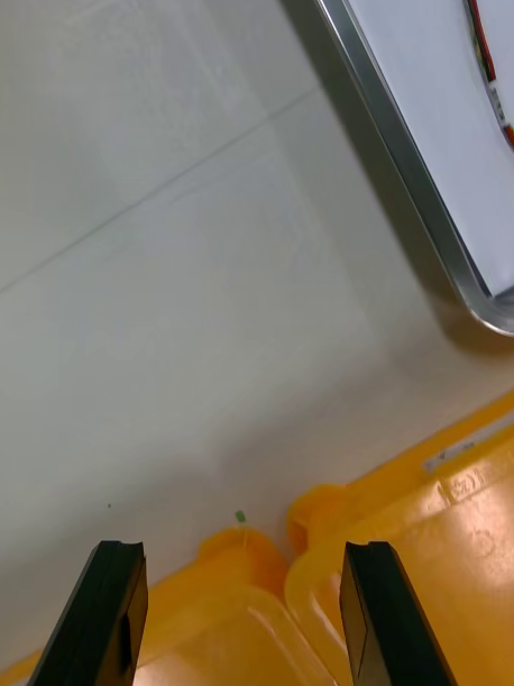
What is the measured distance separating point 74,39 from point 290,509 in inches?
11.55

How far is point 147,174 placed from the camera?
241mm

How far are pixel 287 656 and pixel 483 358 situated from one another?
194 millimetres

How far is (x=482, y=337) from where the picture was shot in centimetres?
26.4

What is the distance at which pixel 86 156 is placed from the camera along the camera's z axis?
0.239 m

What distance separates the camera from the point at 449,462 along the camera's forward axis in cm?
21.0

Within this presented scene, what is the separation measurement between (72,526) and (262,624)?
13.0 centimetres

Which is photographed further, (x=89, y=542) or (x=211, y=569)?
(x=89, y=542)

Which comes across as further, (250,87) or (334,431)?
(334,431)

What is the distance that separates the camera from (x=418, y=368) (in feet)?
0.871

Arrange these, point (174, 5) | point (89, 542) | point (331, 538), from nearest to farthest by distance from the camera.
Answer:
point (331, 538) < point (174, 5) < point (89, 542)

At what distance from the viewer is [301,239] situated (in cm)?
25.2

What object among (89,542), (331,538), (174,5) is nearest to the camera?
(331,538)

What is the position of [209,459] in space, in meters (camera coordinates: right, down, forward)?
(-0.029, 0.070, 0.265)

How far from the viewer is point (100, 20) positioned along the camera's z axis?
9.11 inches

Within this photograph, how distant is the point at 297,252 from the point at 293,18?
0.406ft

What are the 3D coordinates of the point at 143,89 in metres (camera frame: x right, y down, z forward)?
(-0.062, -0.138, 0.237)

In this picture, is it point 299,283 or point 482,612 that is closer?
point 299,283

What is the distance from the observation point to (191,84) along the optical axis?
238mm

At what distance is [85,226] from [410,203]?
7.20 inches

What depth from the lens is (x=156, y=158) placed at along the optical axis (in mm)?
241

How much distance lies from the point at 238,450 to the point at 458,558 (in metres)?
0.157

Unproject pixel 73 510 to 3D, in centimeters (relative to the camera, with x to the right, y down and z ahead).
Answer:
(-11.3, 10.3, 26.9)
